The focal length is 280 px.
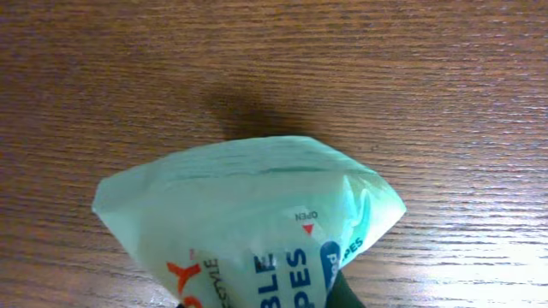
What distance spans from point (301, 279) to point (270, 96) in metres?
0.059

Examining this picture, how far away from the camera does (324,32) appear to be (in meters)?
0.091

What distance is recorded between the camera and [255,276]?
0.197 ft

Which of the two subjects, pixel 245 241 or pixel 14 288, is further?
pixel 14 288

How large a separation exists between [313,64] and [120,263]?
103mm

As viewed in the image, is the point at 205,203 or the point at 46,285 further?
the point at 46,285

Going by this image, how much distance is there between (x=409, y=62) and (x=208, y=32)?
0.221 ft

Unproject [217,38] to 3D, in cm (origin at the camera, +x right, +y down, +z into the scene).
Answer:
(-1.9, -3.8, 9.2)

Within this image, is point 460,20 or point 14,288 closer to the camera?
point 460,20

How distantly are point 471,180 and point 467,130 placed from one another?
18 mm

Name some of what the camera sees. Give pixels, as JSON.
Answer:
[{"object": "cut-off wipes packet", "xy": [249, 223]}]

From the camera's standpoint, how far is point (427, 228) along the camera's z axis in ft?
0.329

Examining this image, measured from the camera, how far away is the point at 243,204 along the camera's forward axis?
0.065 m

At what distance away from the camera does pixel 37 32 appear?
0.093 m

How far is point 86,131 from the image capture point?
0.098 meters

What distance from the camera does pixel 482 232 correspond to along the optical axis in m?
0.100

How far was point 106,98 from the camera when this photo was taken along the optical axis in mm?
96

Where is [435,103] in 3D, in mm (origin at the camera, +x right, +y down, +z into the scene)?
(54, -17, 93)
